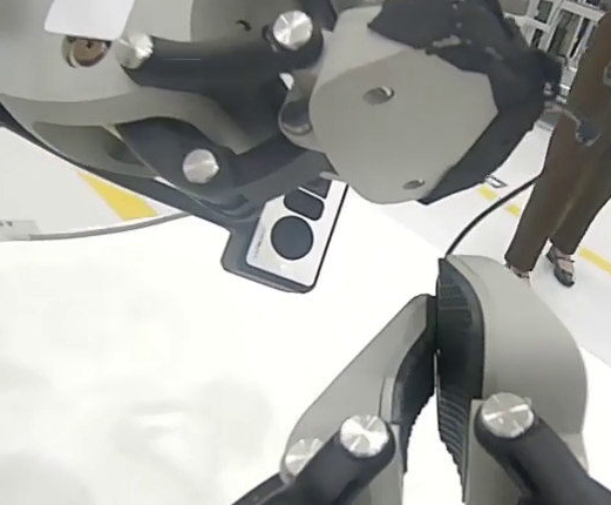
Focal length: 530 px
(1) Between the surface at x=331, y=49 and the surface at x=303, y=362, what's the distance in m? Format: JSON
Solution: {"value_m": 0.302}
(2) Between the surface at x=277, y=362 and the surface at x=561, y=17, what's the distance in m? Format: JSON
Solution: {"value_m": 3.989}
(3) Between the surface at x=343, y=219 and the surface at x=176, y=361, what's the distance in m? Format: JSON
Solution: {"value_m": 0.252}
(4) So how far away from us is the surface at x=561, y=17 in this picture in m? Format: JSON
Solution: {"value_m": 3.470}
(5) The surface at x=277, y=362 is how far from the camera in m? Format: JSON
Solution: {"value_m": 0.375}
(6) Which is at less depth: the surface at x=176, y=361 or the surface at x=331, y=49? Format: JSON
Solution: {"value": "surface at x=331, y=49"}
